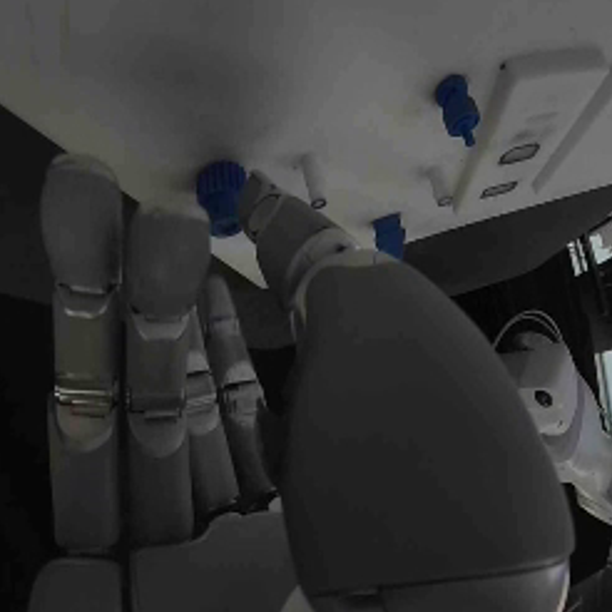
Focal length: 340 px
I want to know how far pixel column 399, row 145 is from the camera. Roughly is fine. About 6 inches.
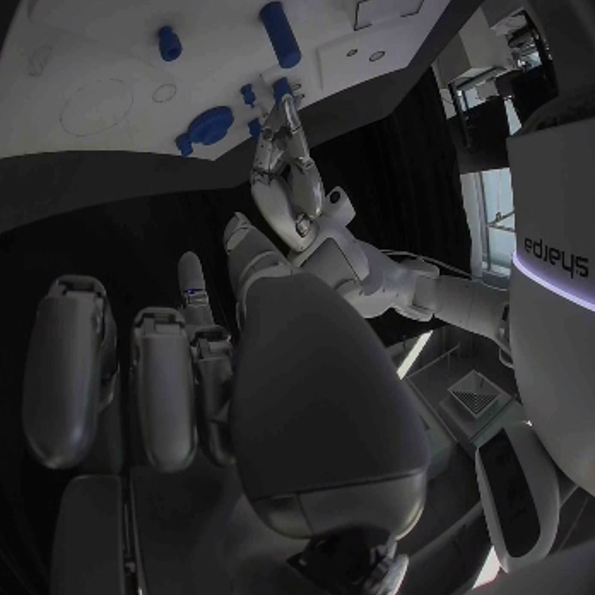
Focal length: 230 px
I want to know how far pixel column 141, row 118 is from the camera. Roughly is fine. About 6 inches.
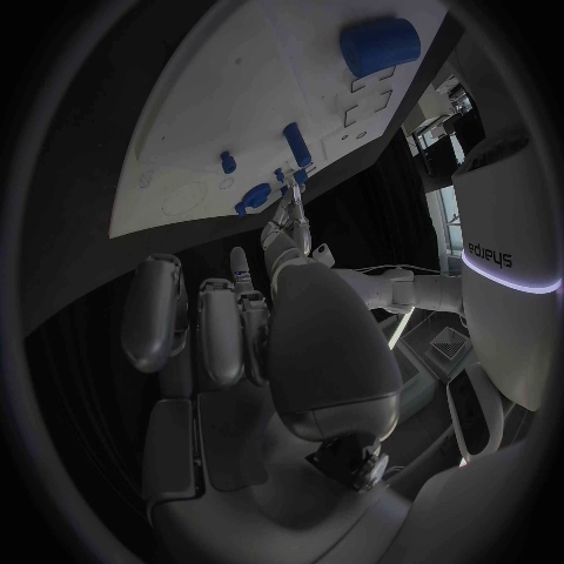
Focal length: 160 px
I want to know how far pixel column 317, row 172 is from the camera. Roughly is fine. About 15 inches.
